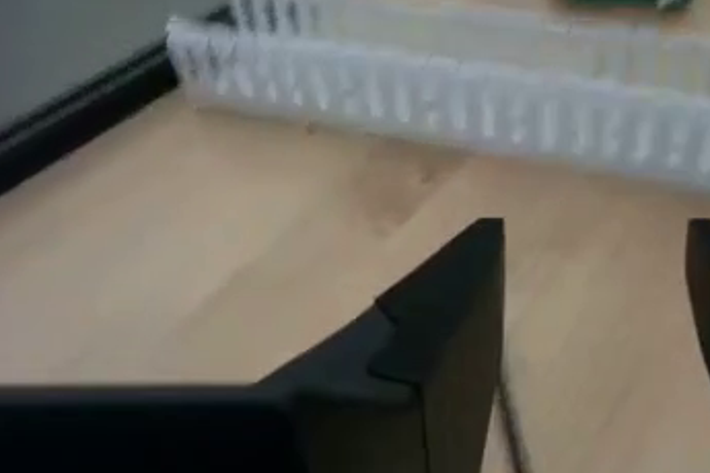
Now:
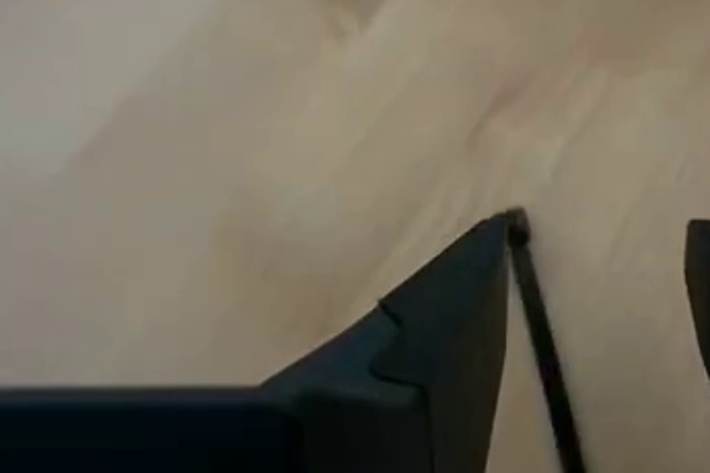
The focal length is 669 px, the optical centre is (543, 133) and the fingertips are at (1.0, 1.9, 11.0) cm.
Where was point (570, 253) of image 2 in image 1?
[529, 364]
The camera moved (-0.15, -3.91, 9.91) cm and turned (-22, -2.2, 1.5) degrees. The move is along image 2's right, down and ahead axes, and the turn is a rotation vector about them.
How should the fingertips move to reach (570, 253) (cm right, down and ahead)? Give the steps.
Match in image 1: (529, 364)
Lens distortion: small
Corrected for the turn = (529, 364) rotated by (22, 2.2, -1.5) degrees = (558, 98)
Disparity in y = 98 - 253 = -155 px
Pixels from centre = 98 - 133 = -35 px
Depth = (focal length · move down - pixels from centre · move ahead) / disparity = (669 · (-3.91) - (-35) · 9.91) / (-155) = (-2615.79 - (-346.85)) / (-155) = -2268.94 / (-155) = 14.6 cm
Right of the camera = (x - centre x) · depth / focal length = (570 - 543) · 14.6 / 669 = 0.6 cm
Down from the camera = (y - centre y) · depth / focal length = (253 - 133) · 14.6 / 669 = 2.6 cm
Offset = (right, down, depth) - fingertips = (0.6, 2.6, 14.6) - (1.0, 1.9, 11.0) = (-0.4, 0.7, 3.6) cm
Between the fingers? no
